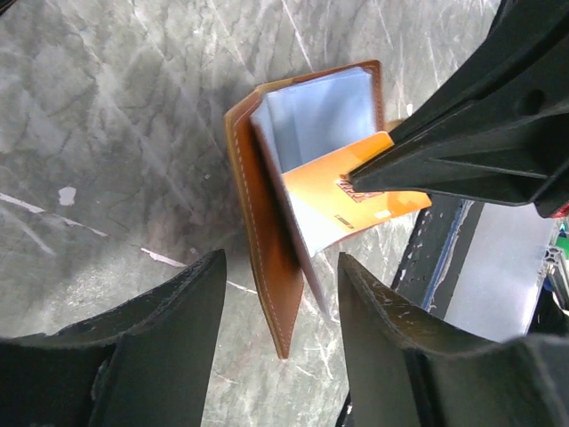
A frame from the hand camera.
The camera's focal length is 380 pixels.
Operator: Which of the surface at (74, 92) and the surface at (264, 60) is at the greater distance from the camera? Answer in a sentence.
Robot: Given the surface at (74, 92) and the surface at (264, 60), the farther one from the lens is the surface at (264, 60).
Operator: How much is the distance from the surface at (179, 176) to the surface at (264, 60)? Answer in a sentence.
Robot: The distance from the surface at (179, 176) to the surface at (264, 60) is 7.5 cm.
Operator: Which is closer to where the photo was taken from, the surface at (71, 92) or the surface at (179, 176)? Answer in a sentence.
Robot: Checking the surface at (71, 92) against the surface at (179, 176), the one with less depth is the surface at (71, 92).
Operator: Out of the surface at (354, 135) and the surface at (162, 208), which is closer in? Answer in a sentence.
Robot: Of the surface at (354, 135) and the surface at (162, 208), nearest the camera position is the surface at (162, 208).
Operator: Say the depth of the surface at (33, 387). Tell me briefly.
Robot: The surface at (33, 387) is at a depth of 4.9 cm.
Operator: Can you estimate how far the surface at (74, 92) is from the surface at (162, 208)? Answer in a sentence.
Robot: distance from the surface at (162, 208) to the surface at (74, 92) is roughly 5.7 cm
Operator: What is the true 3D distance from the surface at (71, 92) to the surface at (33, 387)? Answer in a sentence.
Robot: The estimated distance from the surface at (33, 387) to the surface at (71, 92) is 12.2 cm.
